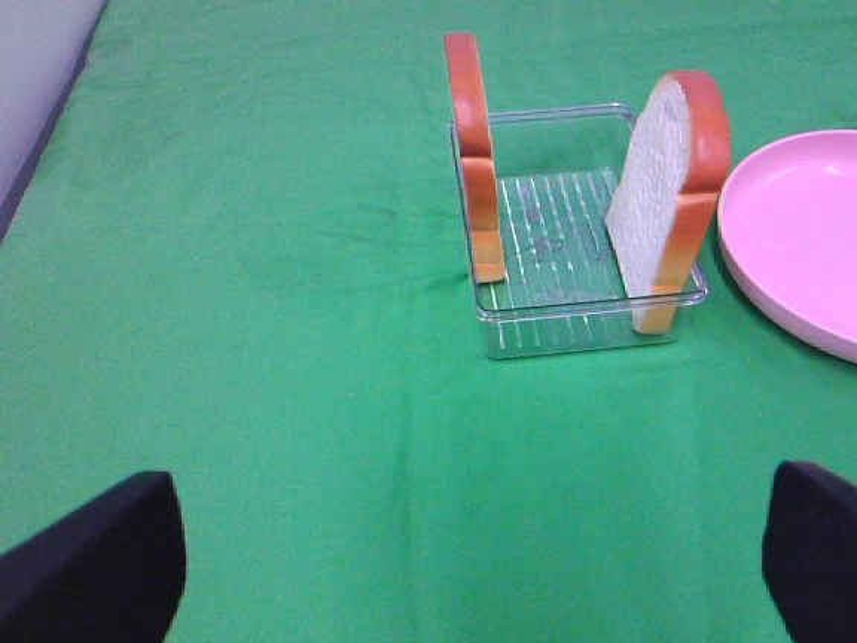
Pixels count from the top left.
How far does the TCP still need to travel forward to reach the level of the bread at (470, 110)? about 31.7 cm
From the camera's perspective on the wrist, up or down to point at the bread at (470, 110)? up
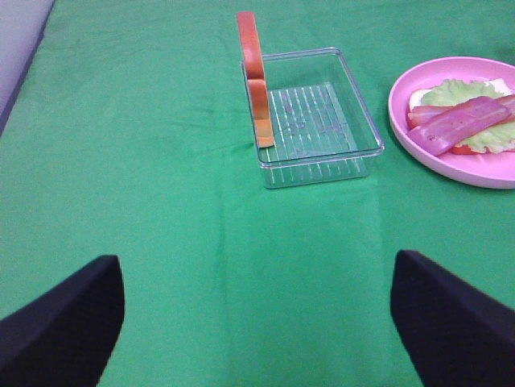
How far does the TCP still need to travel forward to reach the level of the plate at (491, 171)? about 30.8 cm
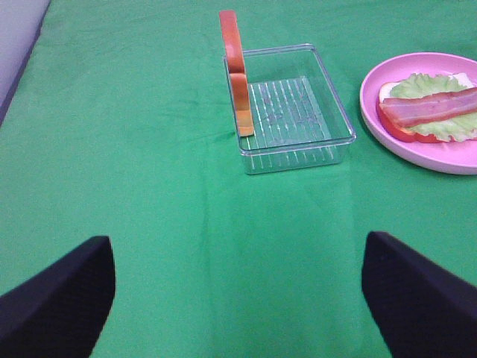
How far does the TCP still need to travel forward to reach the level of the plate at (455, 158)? about 30.8 cm
